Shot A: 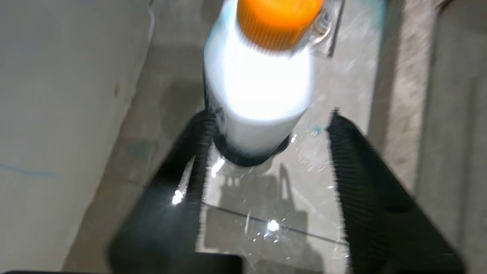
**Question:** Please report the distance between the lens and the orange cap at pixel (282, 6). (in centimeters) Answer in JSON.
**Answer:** {"answer_cm": 9.8}

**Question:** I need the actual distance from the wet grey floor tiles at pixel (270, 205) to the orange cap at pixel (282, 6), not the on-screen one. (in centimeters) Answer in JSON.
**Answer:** {"answer_cm": 28.3}

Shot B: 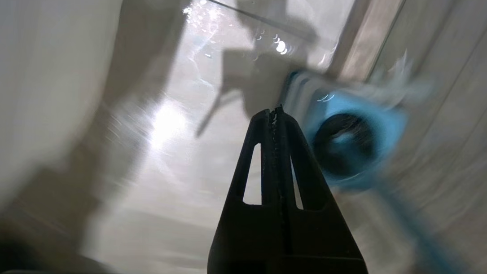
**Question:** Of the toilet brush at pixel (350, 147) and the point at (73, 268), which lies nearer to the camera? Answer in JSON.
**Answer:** {"answer": "toilet brush at pixel (350, 147)"}

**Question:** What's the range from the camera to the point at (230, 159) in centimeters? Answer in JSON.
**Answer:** {"answer_cm": 49.1}

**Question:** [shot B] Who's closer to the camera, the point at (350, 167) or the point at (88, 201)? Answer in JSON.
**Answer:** {"answer": "point at (350, 167)"}

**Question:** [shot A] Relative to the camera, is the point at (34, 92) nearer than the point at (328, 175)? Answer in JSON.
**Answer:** {"answer": true}

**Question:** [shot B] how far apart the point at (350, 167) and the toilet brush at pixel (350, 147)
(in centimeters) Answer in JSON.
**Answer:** {"answer_cm": 2.3}

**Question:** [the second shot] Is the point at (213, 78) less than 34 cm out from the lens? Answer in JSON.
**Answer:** {"answer": false}

